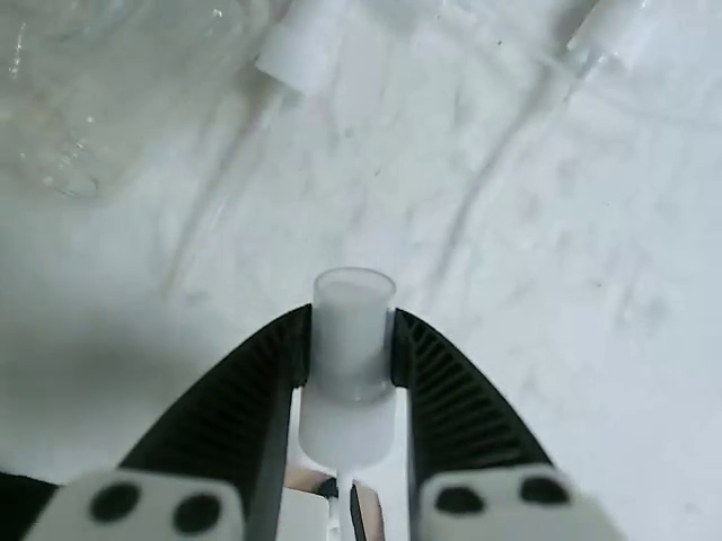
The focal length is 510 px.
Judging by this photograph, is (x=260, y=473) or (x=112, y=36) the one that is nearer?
(x=260, y=473)

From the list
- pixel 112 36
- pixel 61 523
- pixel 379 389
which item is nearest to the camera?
pixel 61 523

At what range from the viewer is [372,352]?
127 millimetres

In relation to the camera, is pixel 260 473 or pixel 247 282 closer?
pixel 260 473

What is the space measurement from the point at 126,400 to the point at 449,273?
0.16 metres

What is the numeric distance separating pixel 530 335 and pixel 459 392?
141 millimetres

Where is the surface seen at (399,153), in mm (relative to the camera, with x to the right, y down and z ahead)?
(11, -48, 208)

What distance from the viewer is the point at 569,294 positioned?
229mm

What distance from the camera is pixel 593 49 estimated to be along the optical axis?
195mm

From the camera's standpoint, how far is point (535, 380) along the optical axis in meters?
0.24

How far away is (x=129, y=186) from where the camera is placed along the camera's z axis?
0.687 feet

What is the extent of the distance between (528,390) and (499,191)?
9.7cm

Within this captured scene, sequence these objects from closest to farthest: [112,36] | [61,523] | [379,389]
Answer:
1. [61,523]
2. [379,389]
3. [112,36]

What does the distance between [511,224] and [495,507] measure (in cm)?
15.9

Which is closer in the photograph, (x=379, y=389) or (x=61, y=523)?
(x=61, y=523)

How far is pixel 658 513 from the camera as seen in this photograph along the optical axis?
0.866ft

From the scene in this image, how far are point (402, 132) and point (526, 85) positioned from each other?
5.2cm

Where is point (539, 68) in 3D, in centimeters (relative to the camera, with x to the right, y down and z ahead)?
(6.6, -8.0, 20.1)

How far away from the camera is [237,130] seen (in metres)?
0.20

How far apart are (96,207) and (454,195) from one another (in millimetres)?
149

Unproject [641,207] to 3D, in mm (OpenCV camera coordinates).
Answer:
(115, -27, 218)

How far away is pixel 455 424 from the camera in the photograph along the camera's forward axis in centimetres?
9.5

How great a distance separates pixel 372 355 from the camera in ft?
0.42
